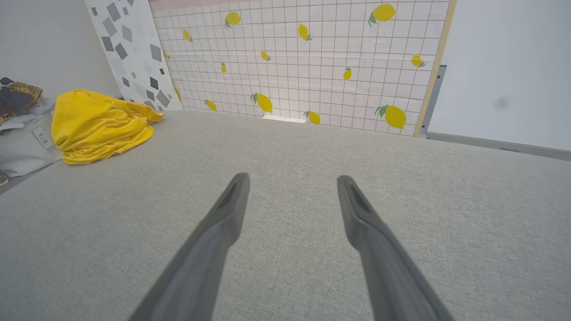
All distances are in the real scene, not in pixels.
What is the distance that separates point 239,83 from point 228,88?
3.02 inches

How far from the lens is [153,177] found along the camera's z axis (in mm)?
349

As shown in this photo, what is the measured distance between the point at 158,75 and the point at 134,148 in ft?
3.304

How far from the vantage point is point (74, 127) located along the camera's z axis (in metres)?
0.380

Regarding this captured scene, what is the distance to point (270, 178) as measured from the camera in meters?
0.325

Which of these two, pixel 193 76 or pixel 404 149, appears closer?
pixel 404 149

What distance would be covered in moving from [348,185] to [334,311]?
0.148 meters

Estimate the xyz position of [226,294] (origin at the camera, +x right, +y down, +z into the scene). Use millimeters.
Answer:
(-54, 125, 206)

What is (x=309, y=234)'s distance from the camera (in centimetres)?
24.5

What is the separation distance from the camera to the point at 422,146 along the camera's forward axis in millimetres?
388

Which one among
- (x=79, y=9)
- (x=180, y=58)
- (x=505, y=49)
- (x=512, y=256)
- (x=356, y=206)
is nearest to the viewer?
(x=356, y=206)

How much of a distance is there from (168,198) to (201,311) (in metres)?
0.284

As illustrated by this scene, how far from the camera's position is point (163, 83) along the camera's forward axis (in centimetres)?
124.7

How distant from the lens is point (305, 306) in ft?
0.629

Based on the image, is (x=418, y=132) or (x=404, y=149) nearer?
(x=404, y=149)

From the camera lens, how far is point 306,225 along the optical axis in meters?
0.255

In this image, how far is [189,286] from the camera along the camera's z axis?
6.1 centimetres

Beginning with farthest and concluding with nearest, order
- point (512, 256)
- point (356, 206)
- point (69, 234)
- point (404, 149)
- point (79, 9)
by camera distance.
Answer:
point (79, 9) > point (404, 149) > point (69, 234) > point (512, 256) > point (356, 206)

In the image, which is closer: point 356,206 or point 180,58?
point 356,206

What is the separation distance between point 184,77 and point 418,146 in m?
1.176

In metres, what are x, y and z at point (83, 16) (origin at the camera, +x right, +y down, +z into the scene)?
(-1.202, -0.858, 1.265)

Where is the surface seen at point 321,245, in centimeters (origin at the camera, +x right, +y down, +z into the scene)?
(3.9, 8.9, 23.4)

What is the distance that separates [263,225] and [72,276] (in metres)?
0.219
